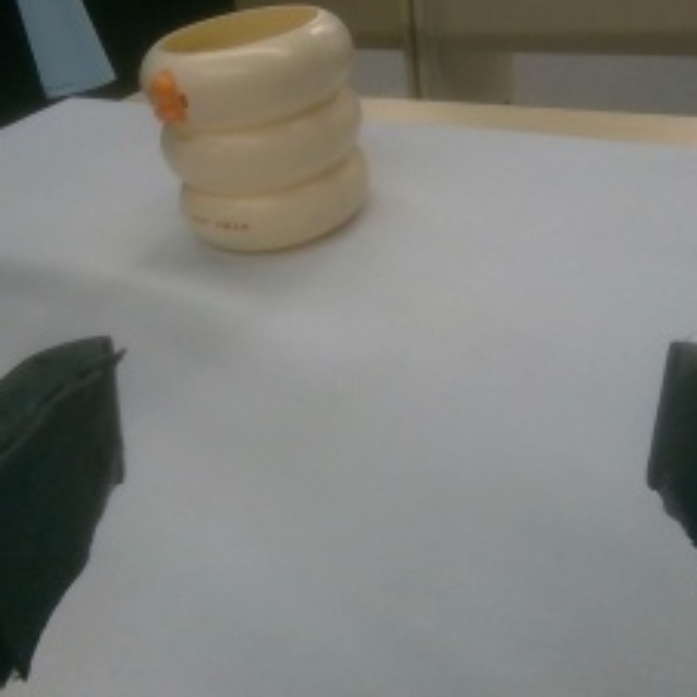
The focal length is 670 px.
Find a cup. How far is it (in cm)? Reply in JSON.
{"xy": [266, 127], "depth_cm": 30.4}
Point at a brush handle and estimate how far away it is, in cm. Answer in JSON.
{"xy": [47, 29], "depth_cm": 27.6}
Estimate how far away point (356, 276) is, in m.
0.314
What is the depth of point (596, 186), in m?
0.346
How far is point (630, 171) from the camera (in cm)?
35.5
